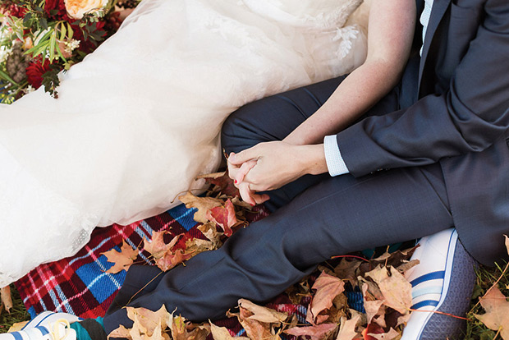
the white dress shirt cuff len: 7 cm
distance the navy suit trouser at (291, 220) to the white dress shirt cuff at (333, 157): 14 cm
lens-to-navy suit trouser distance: 129 cm
